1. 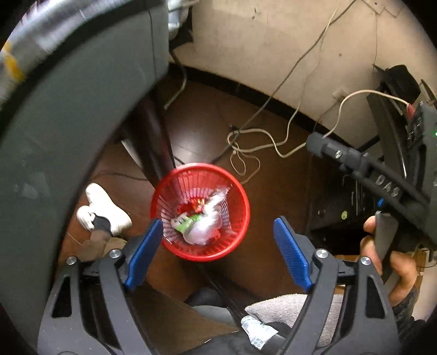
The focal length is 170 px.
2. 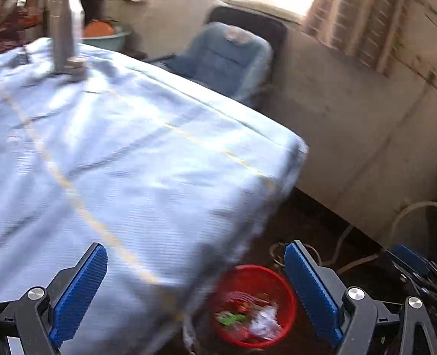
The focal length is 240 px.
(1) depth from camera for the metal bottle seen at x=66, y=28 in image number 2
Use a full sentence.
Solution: Relative to the camera, the metal bottle seen at x=66, y=28 in image number 2 sits at a depth of 13.0 inches.
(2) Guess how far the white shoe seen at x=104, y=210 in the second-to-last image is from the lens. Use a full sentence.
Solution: The white shoe seen at x=104, y=210 in the second-to-last image sits 20.0 inches from the camera.
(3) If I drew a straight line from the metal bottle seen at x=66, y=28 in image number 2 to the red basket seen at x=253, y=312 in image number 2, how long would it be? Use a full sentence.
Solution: distance from the metal bottle seen at x=66, y=28 in image number 2 to the red basket seen at x=253, y=312 in image number 2 is roughly 31.4 inches
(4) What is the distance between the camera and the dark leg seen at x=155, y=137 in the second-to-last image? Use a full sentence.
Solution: The distance between the lens and the dark leg seen at x=155, y=137 in the second-to-last image is 9.8 inches.
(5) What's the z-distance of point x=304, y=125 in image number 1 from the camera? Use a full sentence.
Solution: The distance between the lens and point x=304, y=125 in image number 1 is 39.7 inches.
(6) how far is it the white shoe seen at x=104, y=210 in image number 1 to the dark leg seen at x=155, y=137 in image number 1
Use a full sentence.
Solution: The real-world distance between the white shoe seen at x=104, y=210 in image number 1 and the dark leg seen at x=155, y=137 in image number 1 is approximately 18.1 inches.
